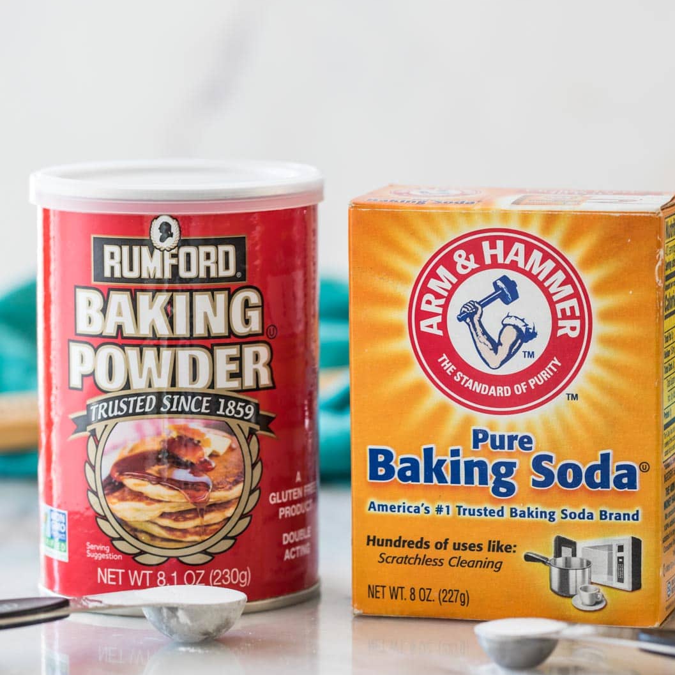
What is the maximum extent of the white plastic lid? A rough figure will do. Spell it out.
Answer:
seven centimetres
Quick check: width of the red baking powder canister? A rough figure will do. Spell it out.
Answer:
six centimetres
Along whichever side is longest, how long is the red baking powder canister? A rough figure will do. Spell it out.
Answer:
ten centimetres
